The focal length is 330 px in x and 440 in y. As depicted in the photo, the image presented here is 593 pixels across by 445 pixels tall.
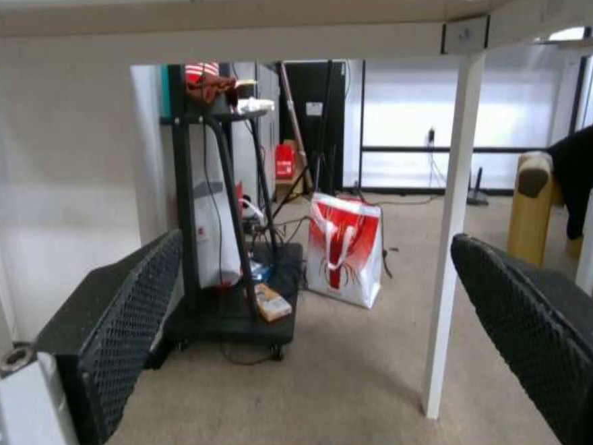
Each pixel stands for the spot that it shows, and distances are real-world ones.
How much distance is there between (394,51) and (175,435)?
829mm

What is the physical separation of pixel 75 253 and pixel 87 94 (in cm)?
35.0

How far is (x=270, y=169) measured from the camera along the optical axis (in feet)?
7.724

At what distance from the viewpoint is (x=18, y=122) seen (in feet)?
2.852

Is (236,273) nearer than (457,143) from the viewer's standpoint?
No

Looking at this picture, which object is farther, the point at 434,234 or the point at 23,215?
the point at 434,234

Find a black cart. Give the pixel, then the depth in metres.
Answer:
(232,313), 1.123 metres

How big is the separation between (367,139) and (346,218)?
175.5cm

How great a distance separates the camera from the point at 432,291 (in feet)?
4.720

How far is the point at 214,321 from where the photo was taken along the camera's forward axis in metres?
1.076

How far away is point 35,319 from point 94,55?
0.696 metres

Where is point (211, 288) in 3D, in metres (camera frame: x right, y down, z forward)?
(-0.318, 0.184, 1.215)

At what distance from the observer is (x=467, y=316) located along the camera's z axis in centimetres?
126.8

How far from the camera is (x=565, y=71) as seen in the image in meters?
2.657

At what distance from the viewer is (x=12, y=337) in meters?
0.987

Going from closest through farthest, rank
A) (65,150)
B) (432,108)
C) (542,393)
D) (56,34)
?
(542,393)
(56,34)
(65,150)
(432,108)

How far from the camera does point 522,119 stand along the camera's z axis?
2.786 metres

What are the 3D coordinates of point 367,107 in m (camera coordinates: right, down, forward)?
(0.613, -0.744, 2.859)
